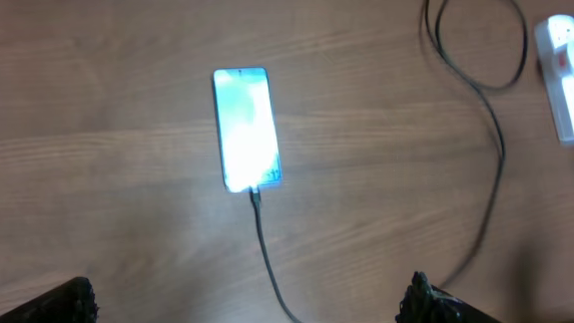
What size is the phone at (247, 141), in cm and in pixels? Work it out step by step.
Real size ≈ 16.2 cm
Opposite edges: (238, 69), (254, 188)
Size in pixels = √((254 - 238)² + (188 - 69)²) = 120 px
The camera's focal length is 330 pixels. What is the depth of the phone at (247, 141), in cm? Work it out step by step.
Distance from the camera = focal length · real size / size in pixels = 330 · 16.2 / 120 = 44.5 cm
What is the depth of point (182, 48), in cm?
43.6
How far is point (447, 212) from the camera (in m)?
0.491
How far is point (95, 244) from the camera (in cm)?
39.5
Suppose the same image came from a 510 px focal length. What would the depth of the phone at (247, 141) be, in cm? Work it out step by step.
Distance from the camera = focal length · real size / size in pixels = 510 · 16.2 / 120 = 68.8 cm
